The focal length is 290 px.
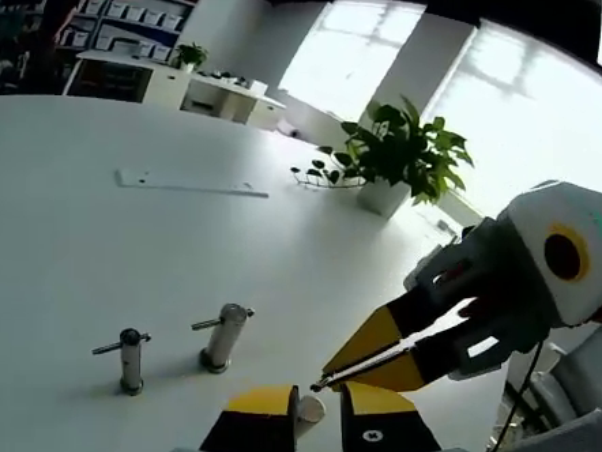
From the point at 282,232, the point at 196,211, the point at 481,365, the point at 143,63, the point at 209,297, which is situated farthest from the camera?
the point at 143,63

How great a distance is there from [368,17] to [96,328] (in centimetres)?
431.8

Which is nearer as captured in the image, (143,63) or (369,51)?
(143,63)

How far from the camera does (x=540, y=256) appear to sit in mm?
104

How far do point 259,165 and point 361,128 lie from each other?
0.311m

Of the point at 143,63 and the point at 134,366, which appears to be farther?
the point at 143,63

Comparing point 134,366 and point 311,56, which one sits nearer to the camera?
point 134,366

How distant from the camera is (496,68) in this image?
2.006 m

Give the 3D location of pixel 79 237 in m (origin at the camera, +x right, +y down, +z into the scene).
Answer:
(-0.248, 0.005, 0.252)

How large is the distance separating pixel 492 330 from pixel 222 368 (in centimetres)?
20.3

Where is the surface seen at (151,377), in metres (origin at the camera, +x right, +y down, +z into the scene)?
(-0.116, 0.112, 0.176)

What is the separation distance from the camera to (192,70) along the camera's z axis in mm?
2768

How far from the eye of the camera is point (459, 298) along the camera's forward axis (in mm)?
139

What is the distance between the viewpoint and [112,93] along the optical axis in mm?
2965

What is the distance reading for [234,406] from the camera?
0.079 meters

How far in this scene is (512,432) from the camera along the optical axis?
112.7 centimetres

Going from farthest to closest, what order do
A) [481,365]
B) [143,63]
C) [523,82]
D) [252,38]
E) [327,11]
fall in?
[252,38] > [327,11] > [143,63] > [523,82] > [481,365]

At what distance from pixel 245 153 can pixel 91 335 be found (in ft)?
2.215

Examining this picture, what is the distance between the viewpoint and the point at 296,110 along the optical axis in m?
3.861

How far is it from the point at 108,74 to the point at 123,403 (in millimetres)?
4282

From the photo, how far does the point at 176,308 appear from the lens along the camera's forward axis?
0.811ft

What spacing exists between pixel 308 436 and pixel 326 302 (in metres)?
0.192

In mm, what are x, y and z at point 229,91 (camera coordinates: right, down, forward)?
(-947, -1795, 3450)
